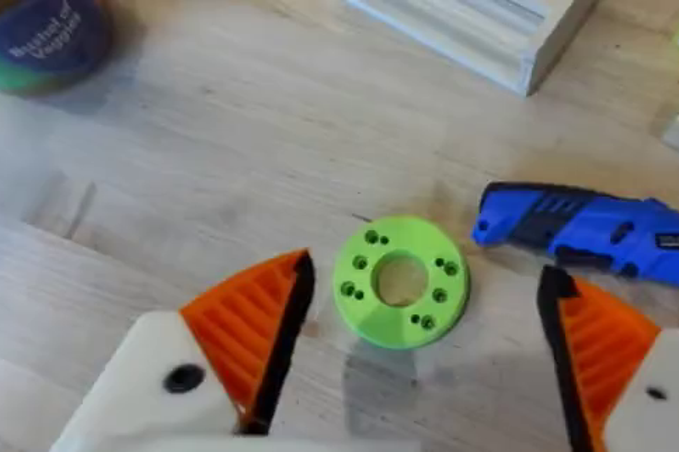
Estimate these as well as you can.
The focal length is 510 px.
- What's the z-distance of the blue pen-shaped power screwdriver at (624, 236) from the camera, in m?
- ~0.309 m.
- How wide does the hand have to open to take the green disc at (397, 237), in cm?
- ~8.6 cm.
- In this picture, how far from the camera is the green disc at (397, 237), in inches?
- ~13.4 in.
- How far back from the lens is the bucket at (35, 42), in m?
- ~0.360 m.
